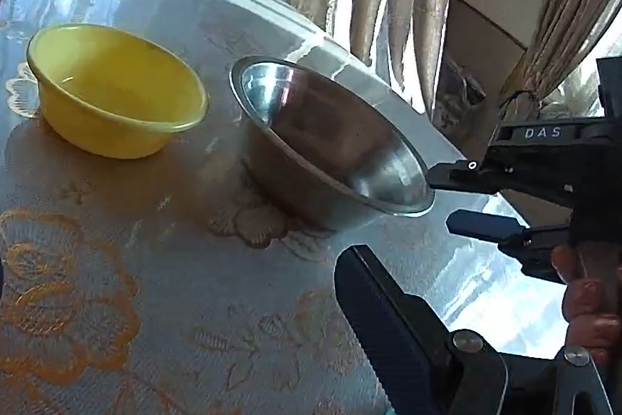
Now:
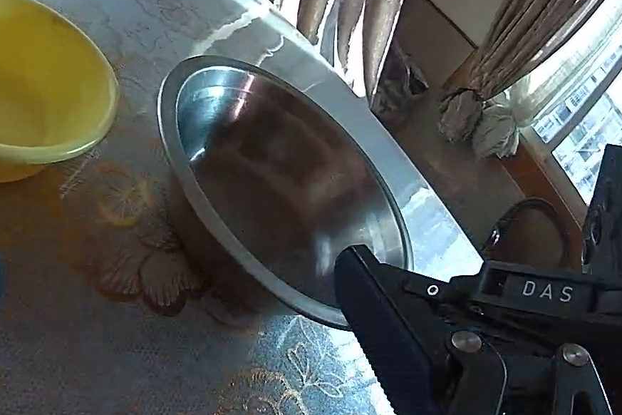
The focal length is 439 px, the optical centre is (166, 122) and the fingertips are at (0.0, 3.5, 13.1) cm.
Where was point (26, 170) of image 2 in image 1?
[148, 146]
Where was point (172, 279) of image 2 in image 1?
[259, 225]
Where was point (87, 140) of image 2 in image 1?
[193, 119]
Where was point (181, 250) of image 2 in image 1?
[266, 201]
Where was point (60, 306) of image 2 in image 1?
[179, 239]
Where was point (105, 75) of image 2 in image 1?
[195, 81]
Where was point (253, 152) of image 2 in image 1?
[302, 125]
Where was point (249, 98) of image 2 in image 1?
[292, 87]
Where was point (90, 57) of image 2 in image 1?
[181, 70]
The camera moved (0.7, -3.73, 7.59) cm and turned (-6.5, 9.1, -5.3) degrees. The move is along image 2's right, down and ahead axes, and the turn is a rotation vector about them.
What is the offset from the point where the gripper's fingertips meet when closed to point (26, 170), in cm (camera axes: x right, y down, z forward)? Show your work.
Match in image 1: (148, 146)
Lens distortion: small
Corrected for the turn = (148, 146) rotated by (6.5, -9.1, 5.3) degrees = (77, 91)
Shift in y = 91 - 170 = -79 px
Pixels from centre = 91 - 122 = -31 px
Depth = (focal length * move down - pixels from centre * move ahead) / shift = (439 * (-3.73) - (-31) * 7.59) / (-79) = (-1637.47 - (-235.29)) / (-79) = -1402.18 / (-79) = 17.7 cm
Right of the camera ≈ -5.9 cm
Down from the camera ≈ 2.0 cm
Offset = (right, down, depth) - fingertips = (-5.9, 2.0, 17.7) - (0.0, 3.5, 13.1) = (-5.9, -1.5, 4.6) cm
Would closing now pinch that exact spot? no
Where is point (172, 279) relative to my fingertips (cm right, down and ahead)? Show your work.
Match in image 1: (259, 225)
Lens distortion: small
Corrected for the turn = (259, 225) rotated by (6.5, -9.1, 5.3) degrees = (180, 177)
Shift in y = 177 - 279 = -102 px
Pixels from centre = 177 - 122 = 55 px
Depth = (focal length * move down - pixels from centre * move ahead) / shift = (439 * (-3.73) - 55 * 7.59) / (-102) = (-1637.47 - 417.45) / (-102) = -2054.92 / (-102) = 20.1 cm
Right of the camera ≈ 0.3 cm
Down from the camera ≈ 7.6 cm
Offset = (right, down, depth) - fingertips = (0.3, 7.6, 20.1) - (0.0, 3.5, 13.1) = (0.3, 4.1, 7.0) cm
Would closing now pinch that exact spot? no
